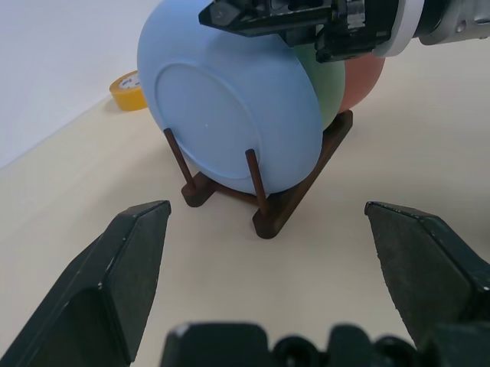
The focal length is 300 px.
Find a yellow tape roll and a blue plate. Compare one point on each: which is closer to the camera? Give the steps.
Yellow tape roll: at (126, 92), depth ≈ 52.4 cm
Blue plate: at (230, 93), depth ≈ 19.9 cm
Depths: 19.9 < 52.4
Closer to the camera: blue plate
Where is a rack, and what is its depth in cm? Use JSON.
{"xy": [276, 206], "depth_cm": 27.5}
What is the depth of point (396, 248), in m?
0.086
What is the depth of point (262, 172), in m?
0.242
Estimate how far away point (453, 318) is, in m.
0.064
